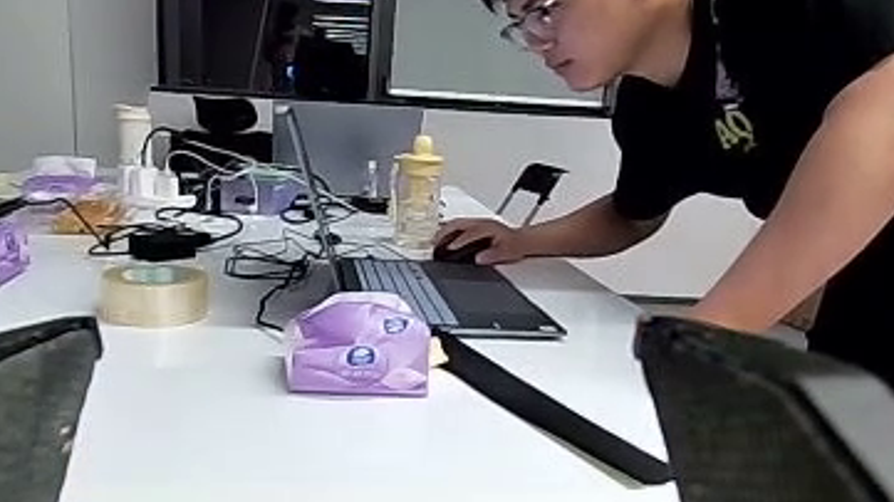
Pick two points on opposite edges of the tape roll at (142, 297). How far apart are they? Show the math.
True size ≈ 10.2 cm
Opposite edges: (102, 296), (206, 296)
Size in the image = 206 − 102 = 104 px
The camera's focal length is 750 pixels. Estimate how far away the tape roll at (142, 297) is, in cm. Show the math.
Distance from the camera = focal length × true size ÷ size in the image = 750 × 10.2 ÷ 104 = 73.6 cm
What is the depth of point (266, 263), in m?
1.07
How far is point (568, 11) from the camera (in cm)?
83.3
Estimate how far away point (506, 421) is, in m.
0.60
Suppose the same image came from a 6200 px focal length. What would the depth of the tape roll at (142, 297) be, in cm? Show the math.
Distance from the camera = focal length × true size ÷ size in the image = 6200 × 10.2 ÷ 104 = 608.1 cm
